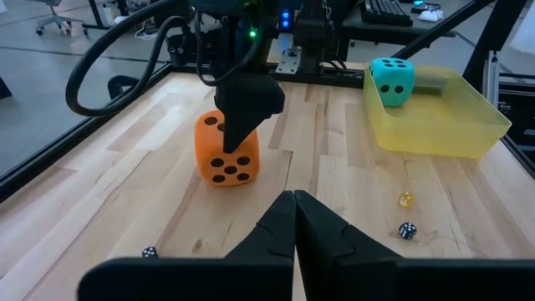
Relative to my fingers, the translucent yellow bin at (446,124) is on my right.
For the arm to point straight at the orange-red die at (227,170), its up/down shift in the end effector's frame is 8.8 cm down.
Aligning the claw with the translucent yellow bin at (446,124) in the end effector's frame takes 25.5 cm to the right and 4.2 cm down.
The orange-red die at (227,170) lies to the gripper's left.
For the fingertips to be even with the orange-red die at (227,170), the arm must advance 23.3 cm.
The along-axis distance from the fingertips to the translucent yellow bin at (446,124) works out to 30.0 cm.
